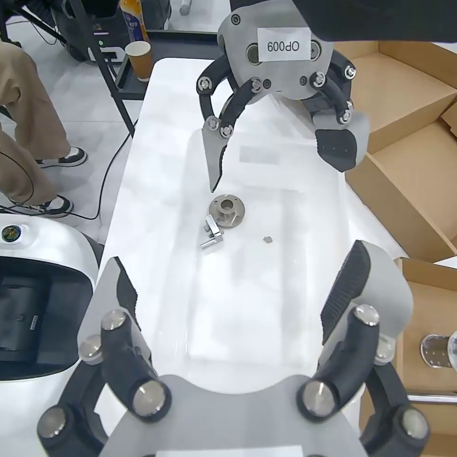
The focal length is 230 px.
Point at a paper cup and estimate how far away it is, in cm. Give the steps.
Pixel: (137, 50)
Edges: (137, 41), (141, 81)
Apparent size = √((141 − 137)² + (81 − 41)²) = 40 px
Actual size ≈ 12.5 cm
Depth = focal length × actual size / apparent size = 230 × 12.5 / 40 = 71.9 cm
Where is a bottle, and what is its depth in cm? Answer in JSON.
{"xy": [129, 2], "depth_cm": 65.6}
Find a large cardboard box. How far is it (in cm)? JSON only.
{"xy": [442, 169], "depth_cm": 40.6}
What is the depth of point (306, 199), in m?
0.365
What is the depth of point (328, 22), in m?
0.062
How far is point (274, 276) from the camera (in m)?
0.320
